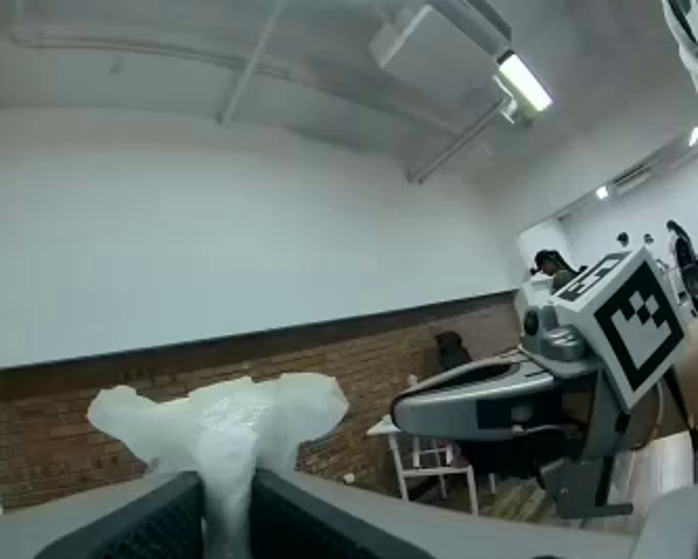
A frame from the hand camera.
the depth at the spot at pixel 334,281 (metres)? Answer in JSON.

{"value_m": 2.59}

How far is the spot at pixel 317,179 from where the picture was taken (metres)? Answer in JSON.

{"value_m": 3.02}

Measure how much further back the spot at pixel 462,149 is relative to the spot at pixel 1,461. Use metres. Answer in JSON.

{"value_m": 3.54}

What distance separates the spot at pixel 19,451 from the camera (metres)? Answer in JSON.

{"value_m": 0.87}

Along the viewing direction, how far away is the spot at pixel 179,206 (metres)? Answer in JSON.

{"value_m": 1.94}

